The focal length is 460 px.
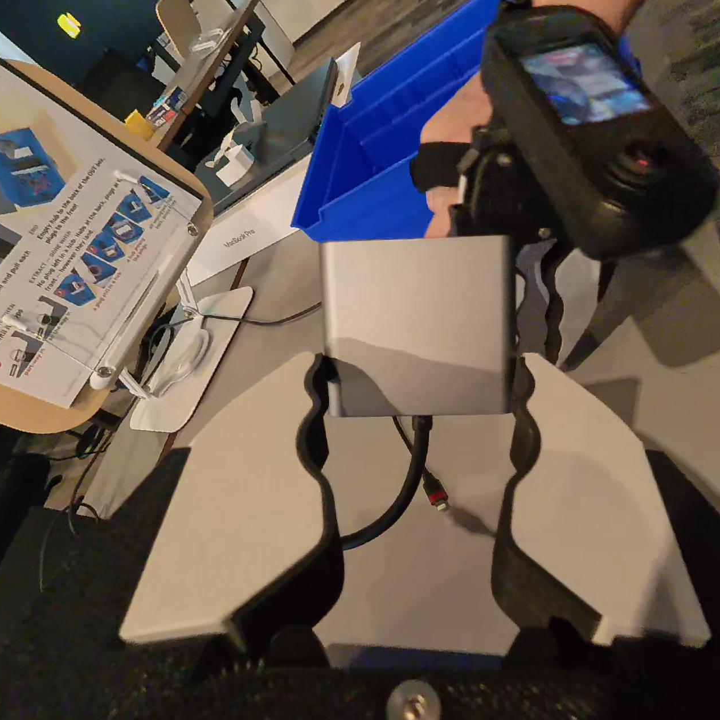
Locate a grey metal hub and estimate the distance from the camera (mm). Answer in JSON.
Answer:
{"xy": [418, 324], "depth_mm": 135}

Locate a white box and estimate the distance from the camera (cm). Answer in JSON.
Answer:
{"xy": [241, 236], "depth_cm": 72.6}

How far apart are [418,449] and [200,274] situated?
747 millimetres

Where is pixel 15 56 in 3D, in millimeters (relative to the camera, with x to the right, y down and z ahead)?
(-3588, -3207, 5750)

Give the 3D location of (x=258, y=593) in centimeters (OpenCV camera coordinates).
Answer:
(-1.3, 3.3, 6.4)

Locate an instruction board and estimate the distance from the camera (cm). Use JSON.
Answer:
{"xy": [22, 229], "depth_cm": 51.0}

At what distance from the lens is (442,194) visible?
10.81 inches

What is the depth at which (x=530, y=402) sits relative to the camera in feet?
0.326

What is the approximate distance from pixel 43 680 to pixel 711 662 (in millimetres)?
81

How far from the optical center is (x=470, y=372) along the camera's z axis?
13.3 centimetres

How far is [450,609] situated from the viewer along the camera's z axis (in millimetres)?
258

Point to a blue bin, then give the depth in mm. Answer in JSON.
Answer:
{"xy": [377, 152], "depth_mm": 578}

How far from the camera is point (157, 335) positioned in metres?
0.895

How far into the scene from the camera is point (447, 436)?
1.076 ft

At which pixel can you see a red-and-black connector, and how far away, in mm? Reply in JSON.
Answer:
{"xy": [433, 493], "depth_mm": 298}

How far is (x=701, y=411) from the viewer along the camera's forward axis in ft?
0.735

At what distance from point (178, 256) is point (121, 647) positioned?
549mm

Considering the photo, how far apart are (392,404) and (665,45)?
2168 mm

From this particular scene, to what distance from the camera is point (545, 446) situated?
0.086 m
